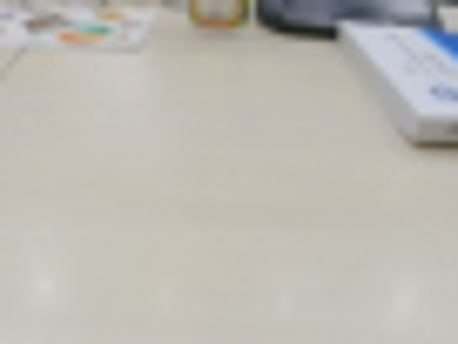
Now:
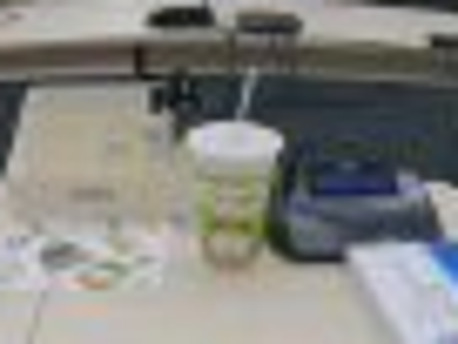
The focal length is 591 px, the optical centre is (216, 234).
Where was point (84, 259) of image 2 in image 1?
[68, 25]
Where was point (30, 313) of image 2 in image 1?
[5, 60]
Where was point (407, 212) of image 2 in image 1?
[406, 4]
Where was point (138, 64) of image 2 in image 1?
out of view
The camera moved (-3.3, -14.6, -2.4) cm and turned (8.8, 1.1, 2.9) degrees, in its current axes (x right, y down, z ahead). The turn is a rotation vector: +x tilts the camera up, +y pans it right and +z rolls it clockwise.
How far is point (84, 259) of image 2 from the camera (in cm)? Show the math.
Match in image 1: (68, 25)
Lens distortion: too large to triangulate
Estimated depth ≈ 62.3 cm
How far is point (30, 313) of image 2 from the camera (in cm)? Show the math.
Match in image 1: (5, 60)
Lens distortion: too large to triangulate
Estimated depth ≈ 54.3 cm
